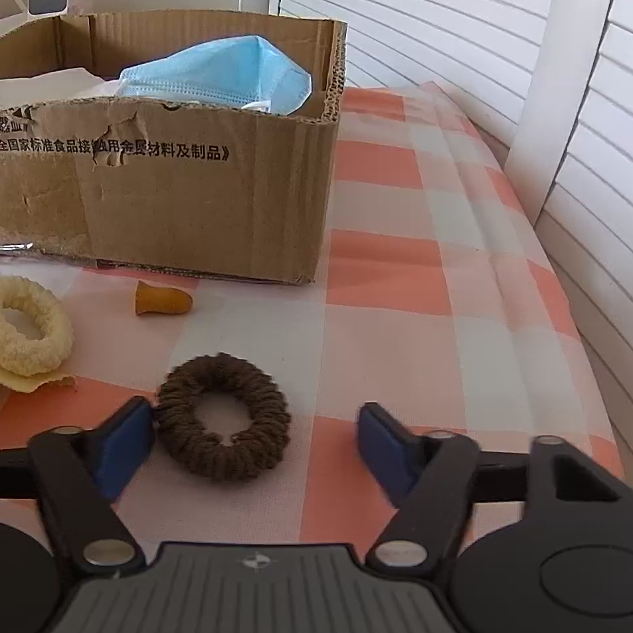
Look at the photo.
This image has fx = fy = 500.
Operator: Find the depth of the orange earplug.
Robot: Approx. 0.198m
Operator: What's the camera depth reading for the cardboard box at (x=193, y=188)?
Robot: Approx. 0.183m
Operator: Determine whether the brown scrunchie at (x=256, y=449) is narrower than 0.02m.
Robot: No
